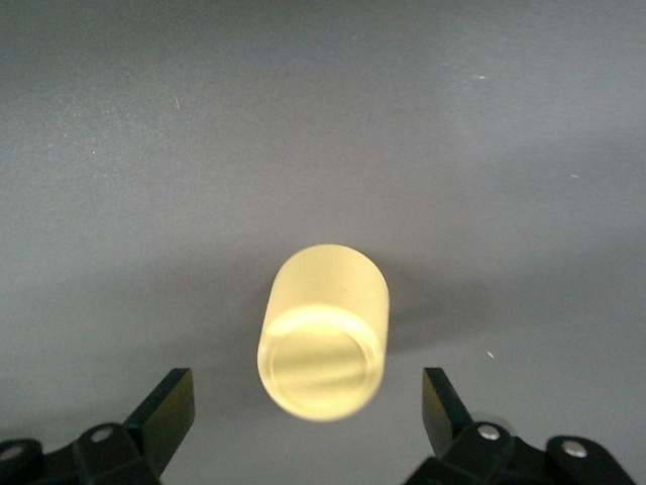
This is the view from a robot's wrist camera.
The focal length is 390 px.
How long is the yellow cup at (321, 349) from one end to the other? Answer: around 96 millimeters
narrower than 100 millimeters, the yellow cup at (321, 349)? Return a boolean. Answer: true
